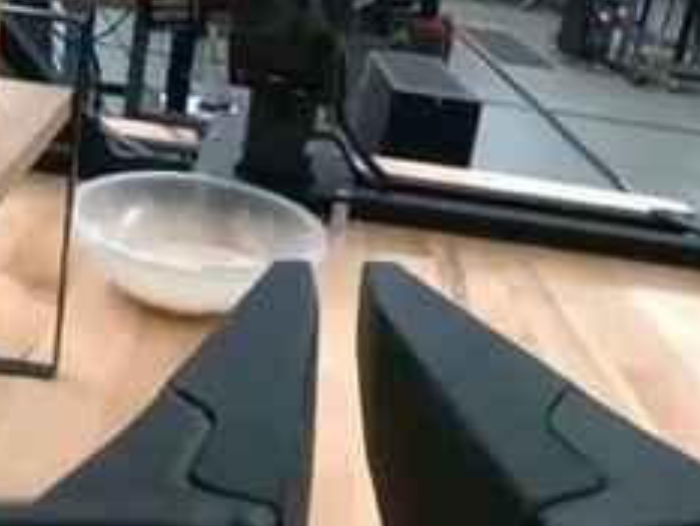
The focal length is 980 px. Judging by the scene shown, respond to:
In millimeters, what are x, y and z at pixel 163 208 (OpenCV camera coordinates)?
(-124, -36, 637)

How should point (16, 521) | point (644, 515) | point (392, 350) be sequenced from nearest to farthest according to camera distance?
point (16, 521) → point (644, 515) → point (392, 350)

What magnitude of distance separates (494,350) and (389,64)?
2.808 metres

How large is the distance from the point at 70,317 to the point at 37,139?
20.1 cm

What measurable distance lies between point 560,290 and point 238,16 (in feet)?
0.987

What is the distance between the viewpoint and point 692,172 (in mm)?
4703

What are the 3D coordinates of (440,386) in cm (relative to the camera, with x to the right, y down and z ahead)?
(0.7, 0.9, 7.9)

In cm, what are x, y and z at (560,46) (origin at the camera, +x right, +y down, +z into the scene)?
(132.6, -138.3, 626.5)

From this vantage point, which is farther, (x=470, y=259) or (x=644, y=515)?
(x=470, y=259)

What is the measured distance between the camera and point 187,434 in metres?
0.068

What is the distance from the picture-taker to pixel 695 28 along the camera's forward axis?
19.418ft

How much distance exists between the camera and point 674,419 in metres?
0.565

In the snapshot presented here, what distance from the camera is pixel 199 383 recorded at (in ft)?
0.249

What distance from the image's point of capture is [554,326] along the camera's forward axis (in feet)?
2.145

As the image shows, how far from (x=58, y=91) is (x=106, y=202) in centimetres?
18.8

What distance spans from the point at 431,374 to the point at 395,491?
19 millimetres

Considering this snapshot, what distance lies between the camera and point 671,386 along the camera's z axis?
604 mm

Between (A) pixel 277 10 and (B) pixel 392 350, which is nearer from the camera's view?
(B) pixel 392 350

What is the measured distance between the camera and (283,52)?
2.366ft

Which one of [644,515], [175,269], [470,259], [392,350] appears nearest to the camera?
[644,515]

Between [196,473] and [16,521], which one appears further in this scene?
[196,473]

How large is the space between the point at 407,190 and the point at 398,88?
179.6 centimetres

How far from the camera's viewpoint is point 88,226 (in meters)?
0.576
